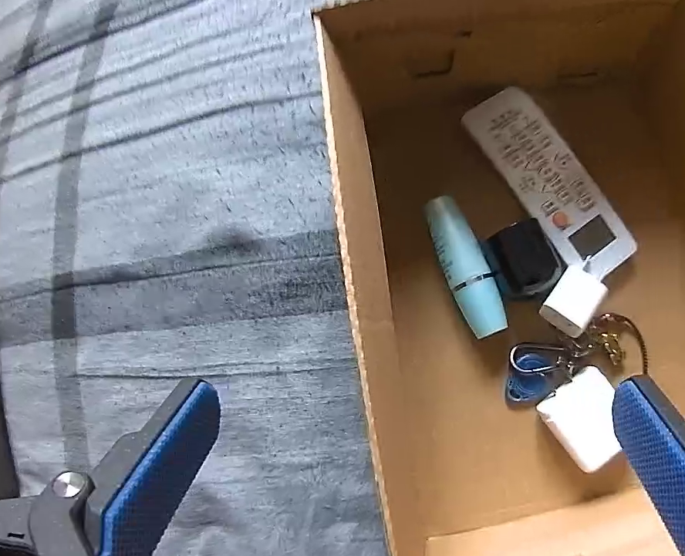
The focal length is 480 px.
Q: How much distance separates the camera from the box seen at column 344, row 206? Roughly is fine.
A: about 8 inches
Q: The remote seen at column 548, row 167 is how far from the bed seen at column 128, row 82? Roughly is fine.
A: about 14 inches
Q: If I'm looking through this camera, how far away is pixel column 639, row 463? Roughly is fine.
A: about 4 inches
